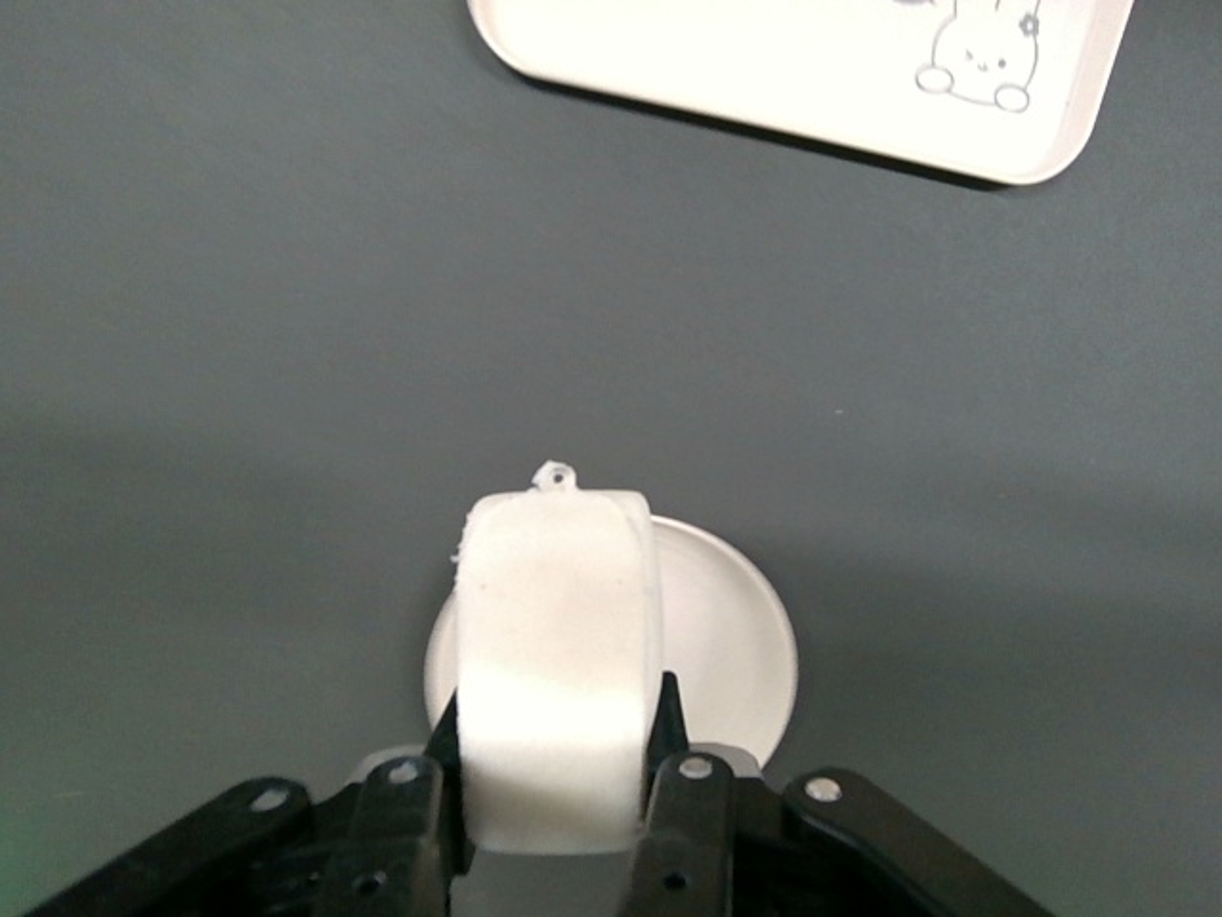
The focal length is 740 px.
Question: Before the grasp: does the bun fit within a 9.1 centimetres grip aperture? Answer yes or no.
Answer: Yes

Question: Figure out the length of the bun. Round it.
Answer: Roughly 8 centimetres.

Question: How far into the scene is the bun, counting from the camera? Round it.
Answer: Looks like 14 centimetres.

